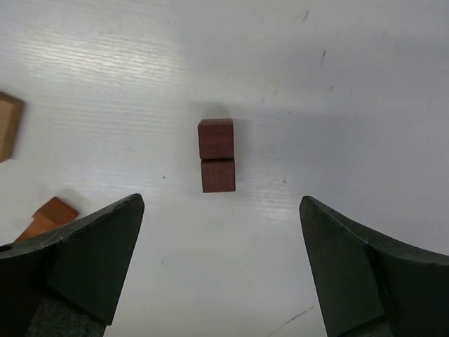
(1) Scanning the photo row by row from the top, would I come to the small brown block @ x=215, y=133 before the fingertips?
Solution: yes
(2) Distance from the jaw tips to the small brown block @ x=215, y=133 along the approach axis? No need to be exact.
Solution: roughly 4 inches
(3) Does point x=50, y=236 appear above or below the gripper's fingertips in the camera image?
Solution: below
